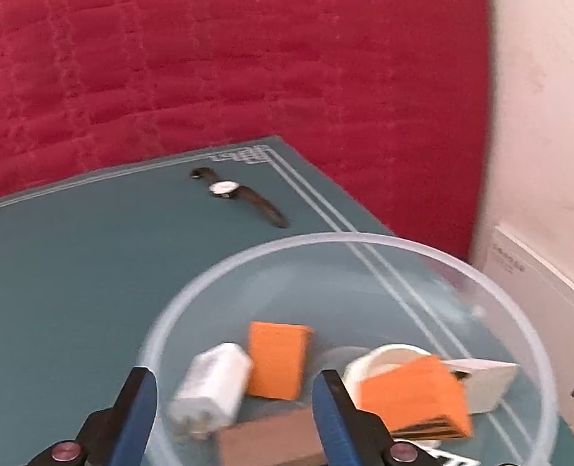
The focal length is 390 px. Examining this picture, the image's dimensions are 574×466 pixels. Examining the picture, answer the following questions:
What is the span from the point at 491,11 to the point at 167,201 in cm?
78.5

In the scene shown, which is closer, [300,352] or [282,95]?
[300,352]

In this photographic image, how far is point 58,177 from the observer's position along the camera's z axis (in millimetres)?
506

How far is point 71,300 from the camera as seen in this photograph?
27.3 cm

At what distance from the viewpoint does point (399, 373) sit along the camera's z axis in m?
0.160

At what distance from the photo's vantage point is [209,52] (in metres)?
0.514

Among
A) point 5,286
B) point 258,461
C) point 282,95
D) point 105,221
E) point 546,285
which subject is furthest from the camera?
point 546,285

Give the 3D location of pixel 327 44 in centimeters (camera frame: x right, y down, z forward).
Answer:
(7.1, -30.2, 56.5)

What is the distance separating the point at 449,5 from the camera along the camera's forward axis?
0.598 m

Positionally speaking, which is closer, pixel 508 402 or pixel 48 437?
pixel 48 437

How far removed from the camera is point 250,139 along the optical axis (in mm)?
594

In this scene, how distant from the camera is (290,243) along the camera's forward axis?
0.896 ft

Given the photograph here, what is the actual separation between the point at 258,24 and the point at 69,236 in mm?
401

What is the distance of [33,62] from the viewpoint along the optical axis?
16.69 inches

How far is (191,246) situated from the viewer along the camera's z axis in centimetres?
33.8

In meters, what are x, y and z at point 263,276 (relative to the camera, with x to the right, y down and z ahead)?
(-0.016, 0.030, 0.262)

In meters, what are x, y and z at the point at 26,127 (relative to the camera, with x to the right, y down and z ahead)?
(-0.375, -0.170, 0.459)

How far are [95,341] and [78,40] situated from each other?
0.437 m

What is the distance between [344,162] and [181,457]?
0.590m

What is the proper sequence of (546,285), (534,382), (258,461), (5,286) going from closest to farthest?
(258,461)
(534,382)
(5,286)
(546,285)

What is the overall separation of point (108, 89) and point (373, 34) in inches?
16.91

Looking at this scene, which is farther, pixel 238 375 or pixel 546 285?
pixel 546 285

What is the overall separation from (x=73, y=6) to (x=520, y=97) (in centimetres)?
82.1
